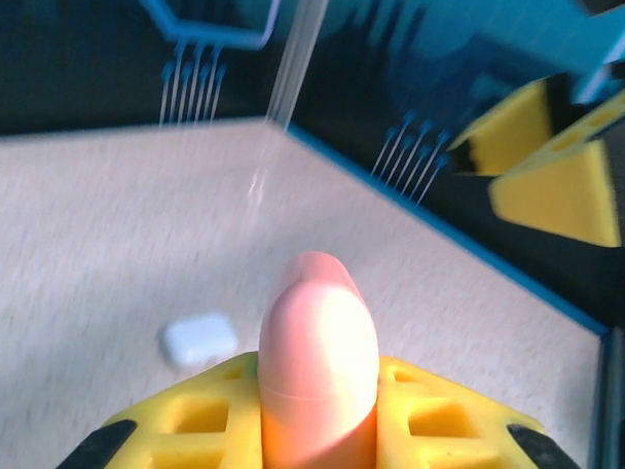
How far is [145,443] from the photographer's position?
61mm

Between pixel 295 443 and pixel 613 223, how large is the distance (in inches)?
4.62

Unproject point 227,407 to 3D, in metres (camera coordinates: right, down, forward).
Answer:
(-0.015, 0.030, 0.070)

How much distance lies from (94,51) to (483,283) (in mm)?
638

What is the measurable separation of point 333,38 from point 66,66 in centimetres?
46.9

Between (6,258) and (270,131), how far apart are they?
0.535 meters

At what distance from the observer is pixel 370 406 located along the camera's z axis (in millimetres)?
69

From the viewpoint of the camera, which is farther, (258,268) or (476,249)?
(476,249)

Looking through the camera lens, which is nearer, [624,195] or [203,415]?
[203,415]

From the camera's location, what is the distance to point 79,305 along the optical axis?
0.340 m

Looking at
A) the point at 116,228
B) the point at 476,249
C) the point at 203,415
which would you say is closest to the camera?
the point at 203,415

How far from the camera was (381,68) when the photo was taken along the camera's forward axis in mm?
729

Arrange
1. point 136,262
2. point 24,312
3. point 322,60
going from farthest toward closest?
point 322,60
point 136,262
point 24,312

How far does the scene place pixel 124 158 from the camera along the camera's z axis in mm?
546

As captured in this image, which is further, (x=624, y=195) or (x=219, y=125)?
(x=219, y=125)

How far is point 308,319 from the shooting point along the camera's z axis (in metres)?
0.063

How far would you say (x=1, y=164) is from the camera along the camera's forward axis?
0.454 m

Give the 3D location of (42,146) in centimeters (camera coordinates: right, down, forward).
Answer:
(-34.5, -11.2, 50.7)

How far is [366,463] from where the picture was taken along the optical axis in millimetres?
58

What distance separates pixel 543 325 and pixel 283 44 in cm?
67.4

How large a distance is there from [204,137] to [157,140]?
3.31 inches

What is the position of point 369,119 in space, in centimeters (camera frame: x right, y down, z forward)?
(11.1, -22.2, 77.4)

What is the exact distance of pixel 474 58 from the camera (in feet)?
2.082
